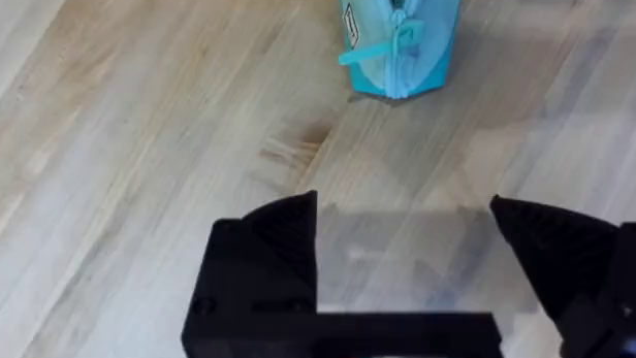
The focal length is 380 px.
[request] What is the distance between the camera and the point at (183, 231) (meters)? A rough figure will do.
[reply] 0.33
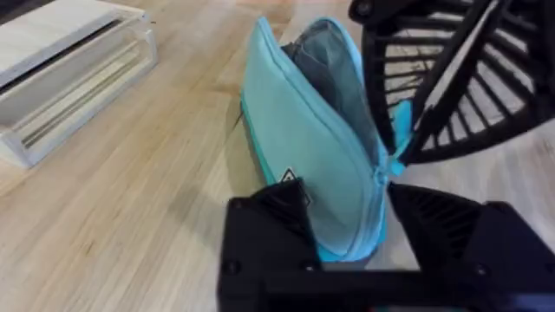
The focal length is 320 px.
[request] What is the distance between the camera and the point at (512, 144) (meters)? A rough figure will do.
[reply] 0.34
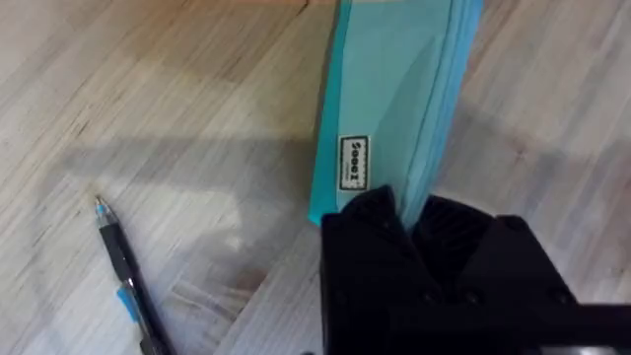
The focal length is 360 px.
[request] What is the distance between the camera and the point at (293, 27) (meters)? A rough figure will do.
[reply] 0.26
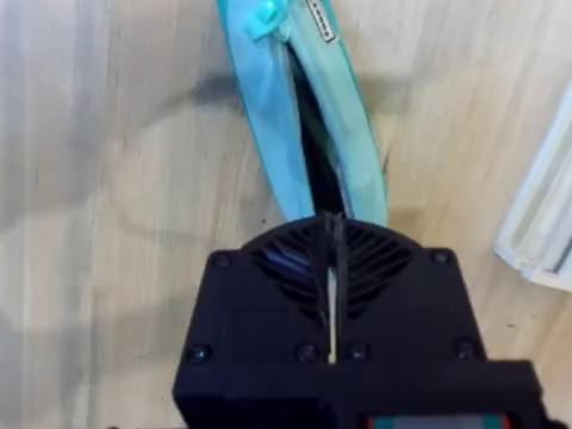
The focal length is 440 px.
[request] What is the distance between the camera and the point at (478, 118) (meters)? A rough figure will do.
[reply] 0.36
